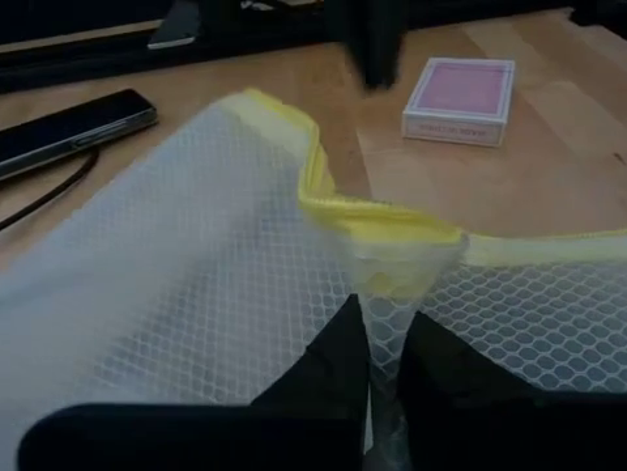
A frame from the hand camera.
**How far away from the viewer does the surface at (579, 158) sit? Reply in plain English.**
The camera is 10.0 inches from the surface at (579, 158).

**What's the distance to the surface at (365, 172) from the camera position? Reply in plain English.**
Around 10.9 inches.

**Distance, the card box at (461, 97) to the surface at (90, 134)? Reply in plain English.**
They're about 11.1 inches apart.

